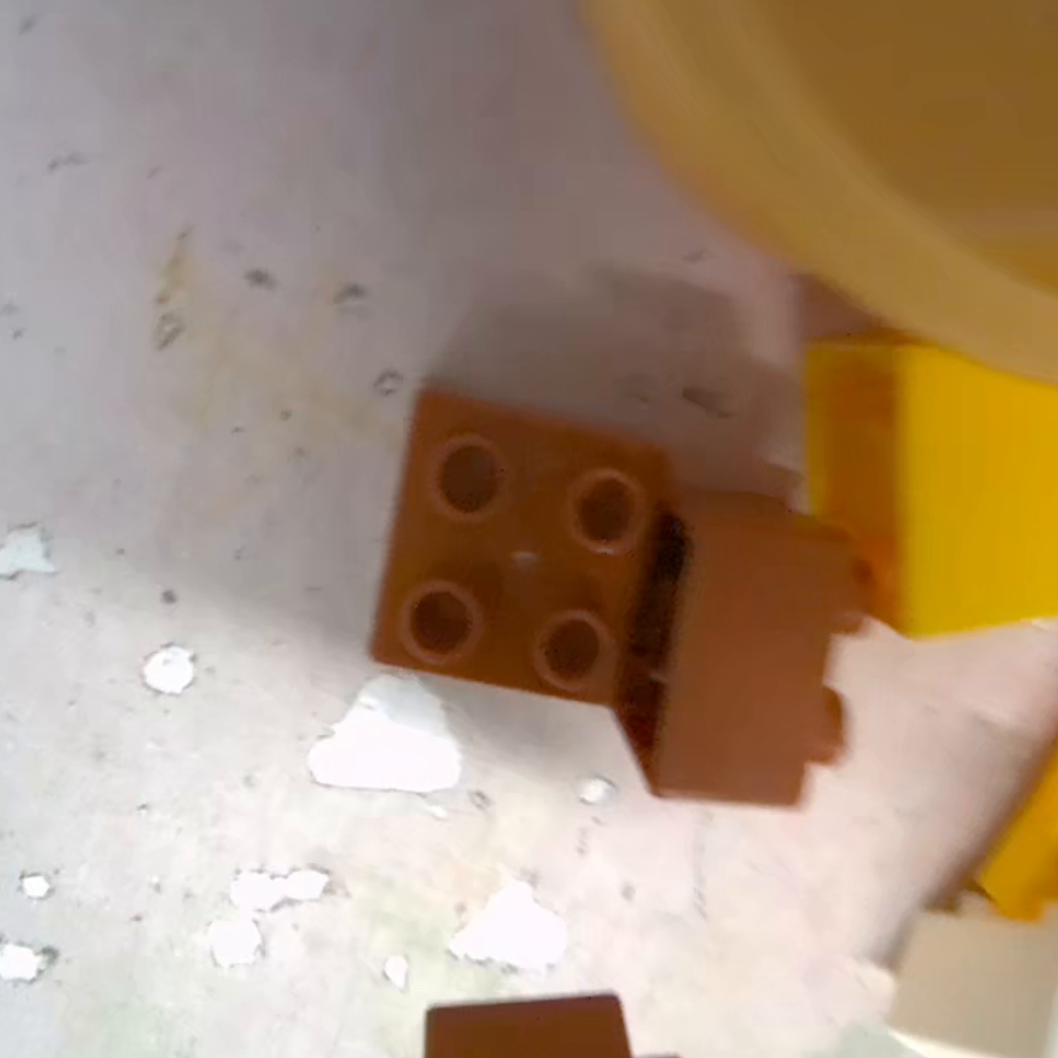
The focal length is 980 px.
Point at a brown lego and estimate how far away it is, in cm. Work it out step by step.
Location: (530, 498)
Edge pixels: (497, 684), (548, 418)
Size in pixels = sqrt((548 - 497)^2 + (684 - 418)^2) = 271 px
Actual size: about 3.0 cm
Depth = focal length * actual size / size in pixels = 980 * 3.0 / 271 = 10.8 cm
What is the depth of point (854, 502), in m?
0.123
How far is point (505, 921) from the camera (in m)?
0.150
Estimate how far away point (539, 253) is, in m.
0.126
